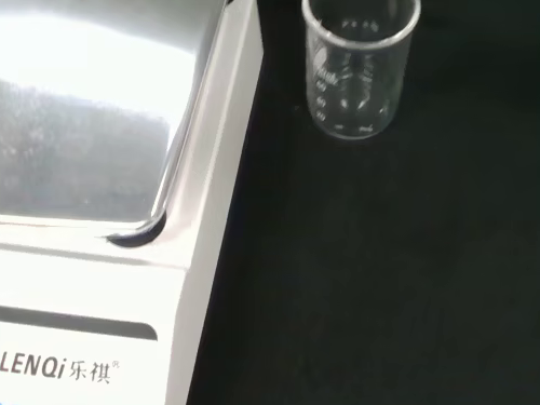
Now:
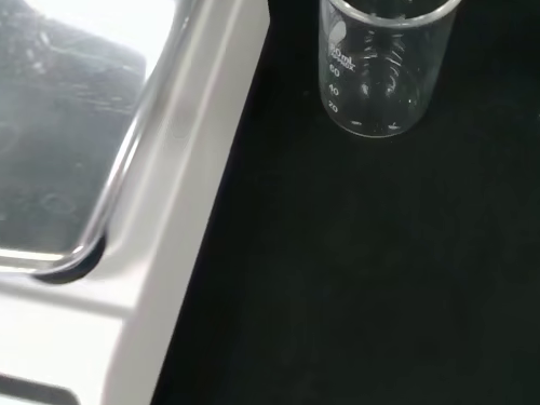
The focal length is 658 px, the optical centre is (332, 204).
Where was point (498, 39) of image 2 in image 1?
[447, 57]
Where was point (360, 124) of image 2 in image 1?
[343, 128]
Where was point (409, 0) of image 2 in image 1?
[375, 30]
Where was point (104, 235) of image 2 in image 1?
[164, 211]
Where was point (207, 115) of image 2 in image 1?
[227, 123]
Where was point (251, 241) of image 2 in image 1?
[263, 225]
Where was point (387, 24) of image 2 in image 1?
[360, 46]
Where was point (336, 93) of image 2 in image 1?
[323, 104]
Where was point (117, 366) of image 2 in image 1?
[179, 308]
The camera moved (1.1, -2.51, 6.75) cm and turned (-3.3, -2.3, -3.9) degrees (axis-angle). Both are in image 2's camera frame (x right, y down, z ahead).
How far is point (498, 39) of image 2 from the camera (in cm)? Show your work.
In image 1: (447, 57)
Lens distortion: small
Without the rotation = (447, 57) rotated by (3.3, 2.3, 3.9) degrees = (488, 25)
Disparity in y = 25 - 39 = -14 px
Pixels from centre = 25 - 204 = -179 px
Depth = (focal length * move down - pixels from centre * move ahead) / disparity = (658 * (-2.51) - (-179) * 6.75) / (-14) = (-1651.58 - (-1208.25)) / (-14) = -443.33 / (-14) = 31.7 cm
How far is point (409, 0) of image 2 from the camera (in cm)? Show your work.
In image 1: (375, 30)
Lens distortion: small
Without the rotation = (375, 30) rotated by (3.3, 2.3, 3.9) degrees = (416, -8)
Disparity in y = -8 - 0 = -8 px, too small to triangulate
Depth ≈ 26.5 cm
